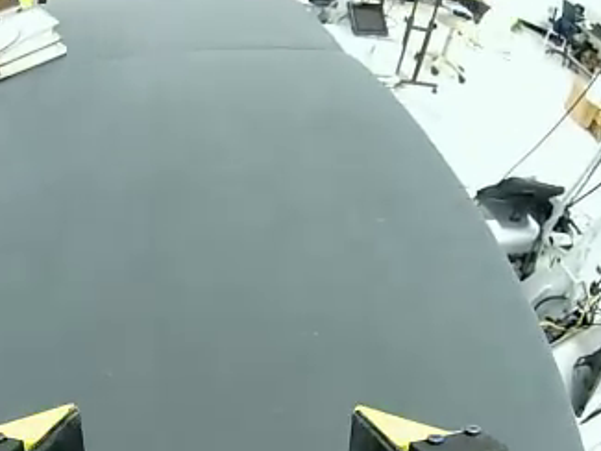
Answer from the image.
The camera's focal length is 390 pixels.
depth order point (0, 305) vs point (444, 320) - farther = point (444, 320)
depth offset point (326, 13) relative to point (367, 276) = 173.0 centimeters
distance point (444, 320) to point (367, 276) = 7.8 centimeters
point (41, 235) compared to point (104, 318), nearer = point (104, 318)
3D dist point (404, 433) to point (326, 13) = 235.7 centimeters
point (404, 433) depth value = 8.9 centimeters
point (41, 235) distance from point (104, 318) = 11.3 centimeters
